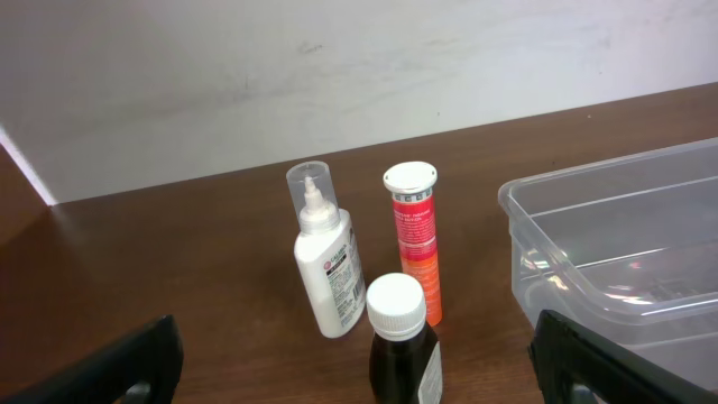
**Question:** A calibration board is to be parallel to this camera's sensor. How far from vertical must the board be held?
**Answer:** roughly 31°

